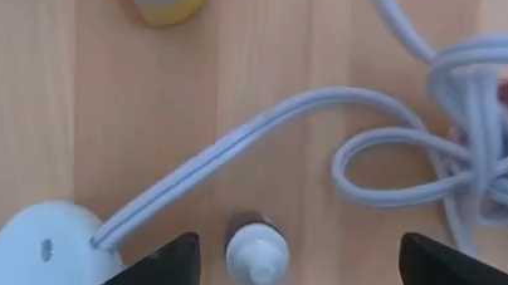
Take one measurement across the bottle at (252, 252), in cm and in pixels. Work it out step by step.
Real size: about 1.8 cm
Endpoints: (225, 252), (288, 252)
Apparent size = 288 - 225 = 63 px
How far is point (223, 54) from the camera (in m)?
0.140
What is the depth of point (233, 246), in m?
0.113
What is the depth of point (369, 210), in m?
0.149
